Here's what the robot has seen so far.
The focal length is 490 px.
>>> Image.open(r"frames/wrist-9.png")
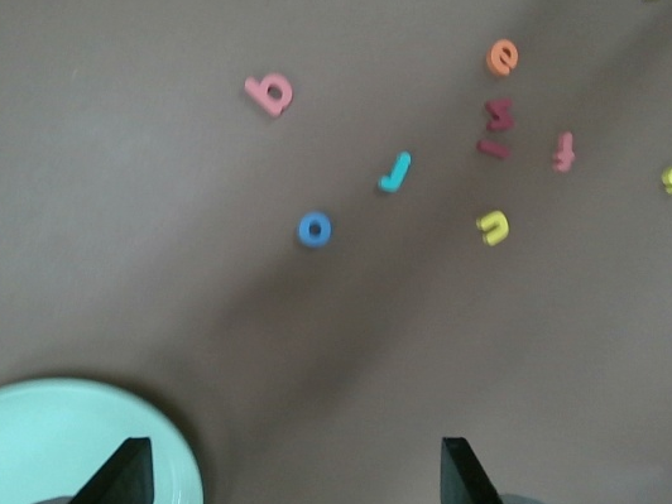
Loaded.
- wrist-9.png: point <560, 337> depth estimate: 46.2 cm.
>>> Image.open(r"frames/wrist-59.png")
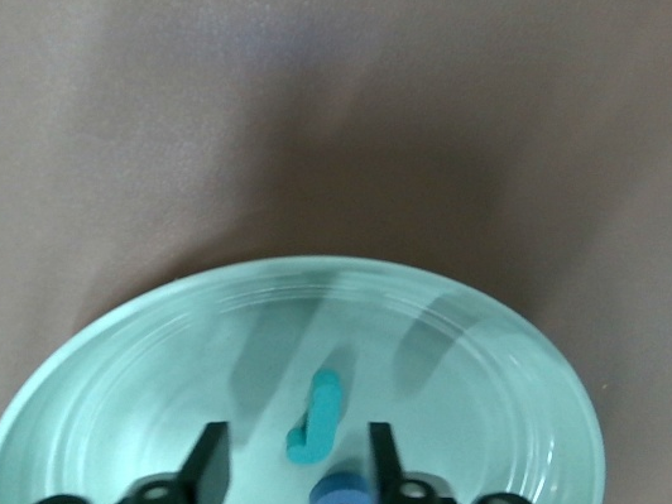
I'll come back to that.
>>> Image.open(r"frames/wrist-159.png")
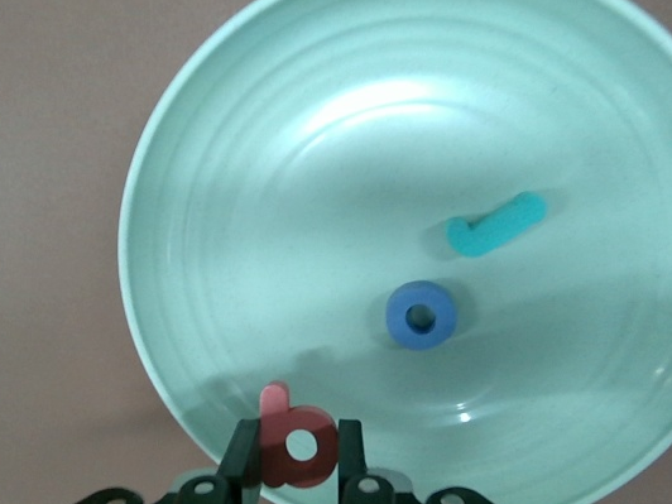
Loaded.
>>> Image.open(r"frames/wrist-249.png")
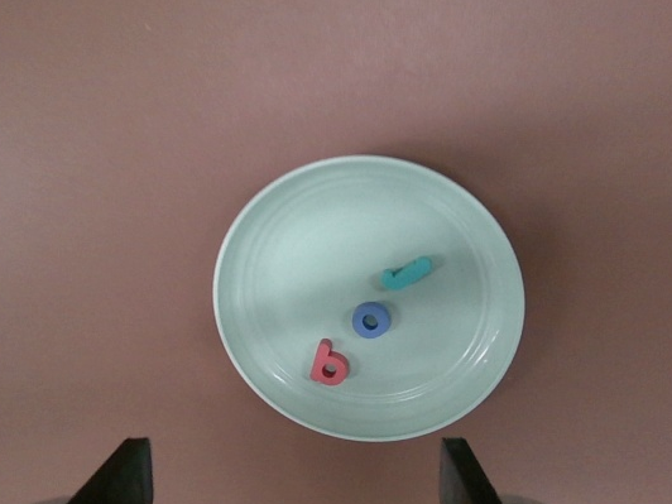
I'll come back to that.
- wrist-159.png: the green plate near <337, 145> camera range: 16.6 cm.
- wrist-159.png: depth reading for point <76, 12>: 16.7 cm.
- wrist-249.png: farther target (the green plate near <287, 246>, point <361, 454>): Point <361, 454>.
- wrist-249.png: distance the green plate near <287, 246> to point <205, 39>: 13.5 cm.
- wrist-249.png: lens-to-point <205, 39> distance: 29.4 cm.
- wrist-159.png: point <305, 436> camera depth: 15.2 cm.
